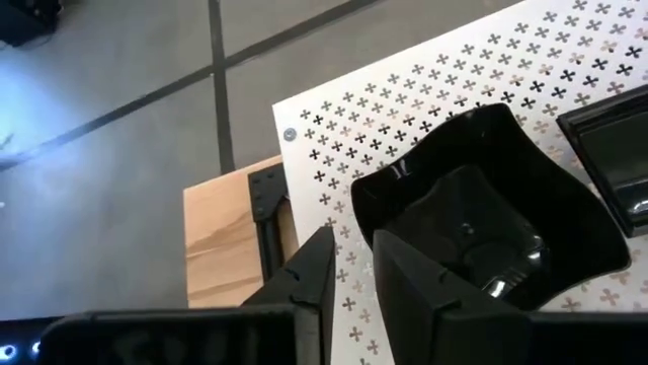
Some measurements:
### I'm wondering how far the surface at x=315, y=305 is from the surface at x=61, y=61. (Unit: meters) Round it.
Roughly 3.0 meters.

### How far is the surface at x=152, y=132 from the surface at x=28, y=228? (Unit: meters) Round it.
Roughly 1.0 meters.

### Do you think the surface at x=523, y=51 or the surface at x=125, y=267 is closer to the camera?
The surface at x=523, y=51 sits closer.

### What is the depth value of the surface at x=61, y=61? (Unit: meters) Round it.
It's roughly 2.3 meters from the lens.

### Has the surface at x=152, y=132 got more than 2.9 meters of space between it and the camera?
nope

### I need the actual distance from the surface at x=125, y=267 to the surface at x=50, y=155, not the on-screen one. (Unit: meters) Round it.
About 1.0 meters, straight-line.

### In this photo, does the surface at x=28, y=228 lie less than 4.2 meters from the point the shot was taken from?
yep

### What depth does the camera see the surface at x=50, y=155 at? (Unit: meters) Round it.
About 2.0 meters from the camera.

